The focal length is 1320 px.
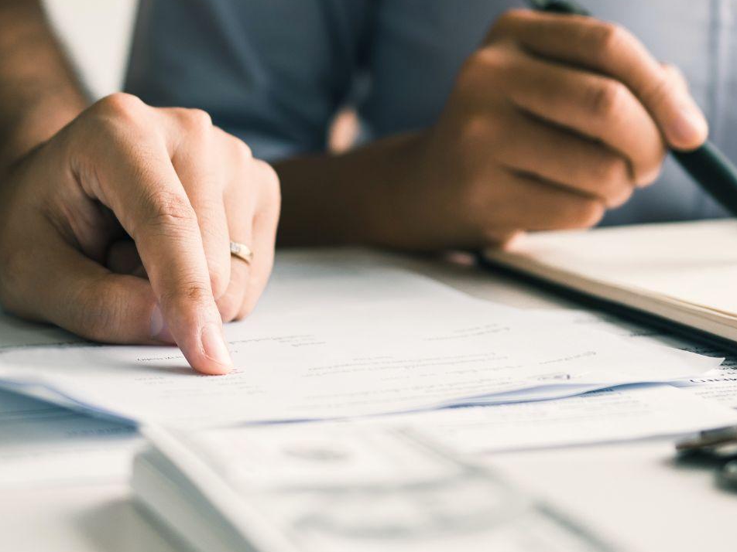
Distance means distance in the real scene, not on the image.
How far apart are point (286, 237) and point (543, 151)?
259mm

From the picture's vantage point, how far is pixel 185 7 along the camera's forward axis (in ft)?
3.75

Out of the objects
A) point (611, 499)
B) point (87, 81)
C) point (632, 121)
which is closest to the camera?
point (611, 499)

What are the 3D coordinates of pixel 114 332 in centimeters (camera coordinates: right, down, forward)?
(-12, 3, 61)

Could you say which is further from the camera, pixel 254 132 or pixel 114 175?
pixel 254 132

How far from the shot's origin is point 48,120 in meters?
0.87

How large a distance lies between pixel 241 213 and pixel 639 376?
214 mm

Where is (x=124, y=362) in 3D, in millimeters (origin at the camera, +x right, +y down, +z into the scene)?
(-107, 38, 574)

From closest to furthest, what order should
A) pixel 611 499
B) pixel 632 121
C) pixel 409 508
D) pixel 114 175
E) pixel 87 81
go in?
pixel 409 508 < pixel 611 499 < pixel 114 175 < pixel 632 121 < pixel 87 81

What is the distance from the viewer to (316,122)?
1208 millimetres

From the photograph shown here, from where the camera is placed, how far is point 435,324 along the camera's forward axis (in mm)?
672

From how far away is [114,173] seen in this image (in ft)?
1.99

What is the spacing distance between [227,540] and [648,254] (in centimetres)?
50

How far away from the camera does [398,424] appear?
0.49 meters

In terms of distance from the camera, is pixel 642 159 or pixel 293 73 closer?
pixel 642 159

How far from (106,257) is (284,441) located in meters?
0.28

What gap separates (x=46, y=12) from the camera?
1.04 meters

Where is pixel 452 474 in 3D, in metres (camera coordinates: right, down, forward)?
(0.02, 0.06, 0.38)

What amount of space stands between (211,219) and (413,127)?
23.4 inches

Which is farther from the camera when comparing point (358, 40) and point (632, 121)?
point (358, 40)

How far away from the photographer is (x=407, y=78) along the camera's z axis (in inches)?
46.3

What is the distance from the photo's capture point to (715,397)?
563 millimetres

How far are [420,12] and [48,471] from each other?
0.77 m
